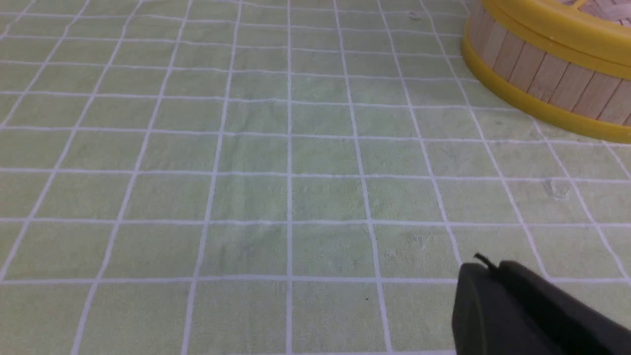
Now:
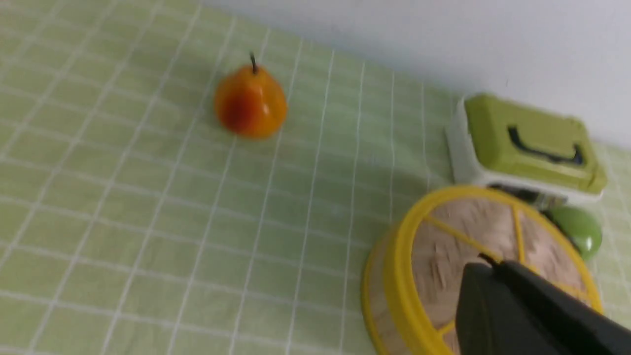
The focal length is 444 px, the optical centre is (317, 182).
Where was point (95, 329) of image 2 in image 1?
[212, 103]
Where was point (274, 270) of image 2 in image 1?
[375, 55]
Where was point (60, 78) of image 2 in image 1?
out of view
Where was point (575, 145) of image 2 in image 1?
out of view
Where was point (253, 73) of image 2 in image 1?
out of view
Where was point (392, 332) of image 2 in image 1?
[528, 42]
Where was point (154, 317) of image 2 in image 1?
[267, 92]
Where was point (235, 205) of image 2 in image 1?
[316, 22]
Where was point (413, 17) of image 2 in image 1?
out of view
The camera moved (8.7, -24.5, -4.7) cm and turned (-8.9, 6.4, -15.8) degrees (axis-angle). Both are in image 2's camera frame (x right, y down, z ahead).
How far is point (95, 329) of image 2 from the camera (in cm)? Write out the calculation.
In image 1: (212, 103)
Lens distortion: small
With the camera's turn undone = (212, 103) rotated by (8.9, -6.4, 15.8) degrees = (190, -9)
Parallax in y = -9 - 329 = -338 px
Pixels from centre = -9 - 182 = -191 px
Depth = (focal length * move down - pixels from centre * move ahead) / parallax = (444 * (-24.5) - (-191) * (-4.7)) / (-338) = (-10878 - 897.7) / (-338) = -11775.7 / (-338) = 34.8 cm
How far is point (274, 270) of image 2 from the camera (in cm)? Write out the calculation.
In image 1: (375, 55)
Lens distortion: small
With the camera's turn undone = (375, 55) rotated by (8.9, -6.4, 15.8) degrees = (371, -6)
Parallax in y = -6 - 270 = -276 px
Pixels from centre = -6 - 182 = -188 px
Depth = (focal length * move down - pixels from centre * move ahead) / parallax = (444 * (-24.5) - (-188) * (-4.7)) / (-276) = (-10878 - 883.6) / (-276) = -11761.6 / (-276) = 42.6 cm
